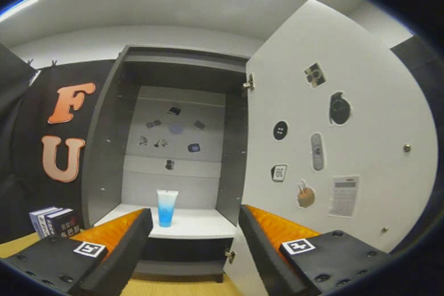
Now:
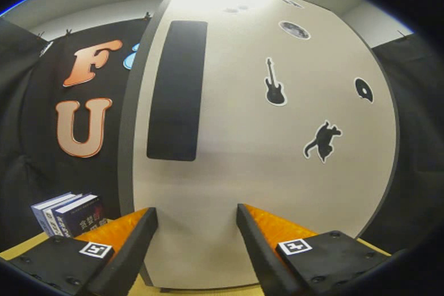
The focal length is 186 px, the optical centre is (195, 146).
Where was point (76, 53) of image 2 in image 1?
[59, 90]
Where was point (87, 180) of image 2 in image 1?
[64, 200]
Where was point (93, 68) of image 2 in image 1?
[72, 110]
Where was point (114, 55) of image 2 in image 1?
[88, 99]
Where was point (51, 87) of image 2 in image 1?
[38, 119]
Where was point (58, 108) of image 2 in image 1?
[43, 141]
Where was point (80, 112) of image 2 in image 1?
[61, 147]
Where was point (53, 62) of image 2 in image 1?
[40, 95]
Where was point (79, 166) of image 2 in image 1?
[59, 188]
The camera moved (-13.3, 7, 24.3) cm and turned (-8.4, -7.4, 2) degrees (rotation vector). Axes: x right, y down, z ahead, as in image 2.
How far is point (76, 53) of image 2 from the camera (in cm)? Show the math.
Match in image 1: (59, 90)
Lens distortion: too large to triangulate
Depth ≈ 73.3 cm
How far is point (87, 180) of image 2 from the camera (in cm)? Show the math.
Match in image 1: (64, 200)
Lens distortion: too large to triangulate
Depth ≈ 76.2 cm
